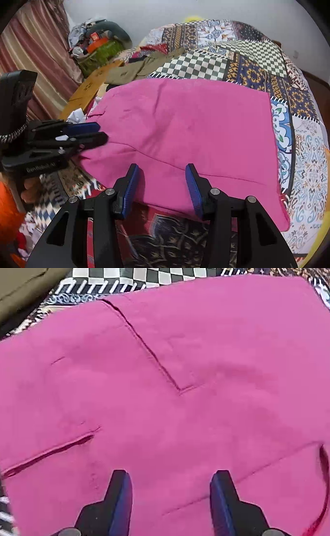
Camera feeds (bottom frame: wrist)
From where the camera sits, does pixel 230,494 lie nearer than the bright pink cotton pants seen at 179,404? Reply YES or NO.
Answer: YES
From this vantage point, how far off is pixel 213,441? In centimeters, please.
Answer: 13.5 cm
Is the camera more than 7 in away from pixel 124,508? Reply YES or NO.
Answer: NO
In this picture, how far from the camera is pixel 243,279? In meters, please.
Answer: 0.262 m
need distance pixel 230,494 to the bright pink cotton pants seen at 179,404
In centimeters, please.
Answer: 6.0 cm
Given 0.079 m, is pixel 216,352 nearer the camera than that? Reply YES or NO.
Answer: NO
